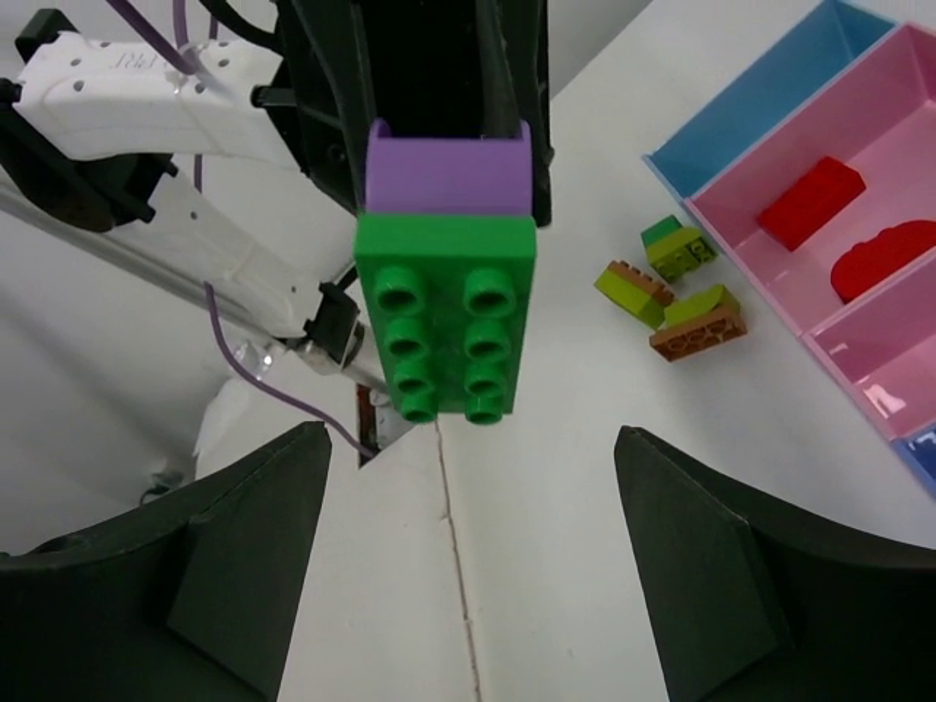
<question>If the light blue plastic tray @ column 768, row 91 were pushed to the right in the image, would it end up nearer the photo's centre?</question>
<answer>no</answer>
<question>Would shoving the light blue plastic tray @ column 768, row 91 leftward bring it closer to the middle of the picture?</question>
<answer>yes</answer>
